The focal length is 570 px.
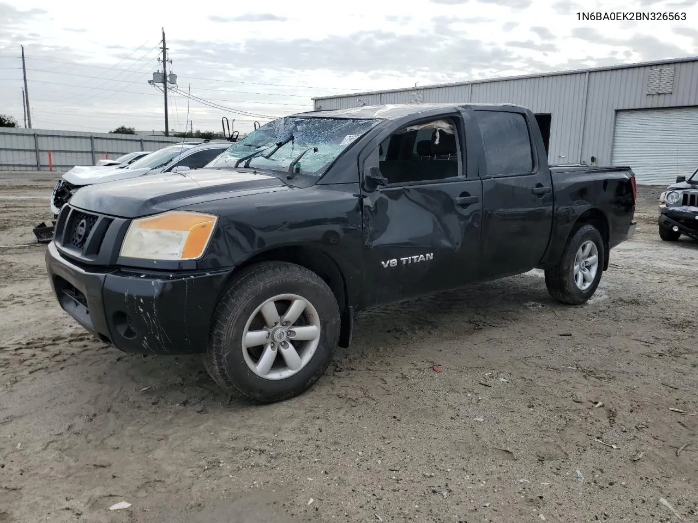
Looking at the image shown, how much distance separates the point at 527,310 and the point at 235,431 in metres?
3.41

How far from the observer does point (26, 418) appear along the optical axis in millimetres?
3195

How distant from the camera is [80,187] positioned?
28.7 feet

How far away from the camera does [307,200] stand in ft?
11.3

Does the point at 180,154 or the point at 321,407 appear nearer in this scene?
the point at 321,407

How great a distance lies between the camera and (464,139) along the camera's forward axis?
4391 millimetres

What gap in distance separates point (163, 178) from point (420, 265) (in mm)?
1855

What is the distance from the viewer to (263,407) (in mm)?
3348

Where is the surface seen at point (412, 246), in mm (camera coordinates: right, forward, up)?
(437, 3916, 103)

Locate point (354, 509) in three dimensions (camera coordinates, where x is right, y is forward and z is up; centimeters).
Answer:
(2, 244, -106)

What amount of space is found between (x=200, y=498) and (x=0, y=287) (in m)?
4.71

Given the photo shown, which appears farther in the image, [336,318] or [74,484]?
[336,318]

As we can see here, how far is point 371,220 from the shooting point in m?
3.70

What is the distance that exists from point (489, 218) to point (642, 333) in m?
1.72

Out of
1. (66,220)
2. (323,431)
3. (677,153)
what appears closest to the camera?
(323,431)

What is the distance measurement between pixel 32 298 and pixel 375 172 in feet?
12.7

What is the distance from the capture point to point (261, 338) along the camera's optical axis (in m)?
3.22

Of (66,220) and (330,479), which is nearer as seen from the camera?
(330,479)

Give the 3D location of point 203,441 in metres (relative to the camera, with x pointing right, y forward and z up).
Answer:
(-0.76, 2.98, -0.94)

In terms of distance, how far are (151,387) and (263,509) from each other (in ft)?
4.92

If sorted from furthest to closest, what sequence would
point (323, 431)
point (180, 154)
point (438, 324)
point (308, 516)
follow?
point (180, 154), point (438, 324), point (323, 431), point (308, 516)

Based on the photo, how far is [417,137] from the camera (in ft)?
14.0

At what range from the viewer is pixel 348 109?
4789 mm
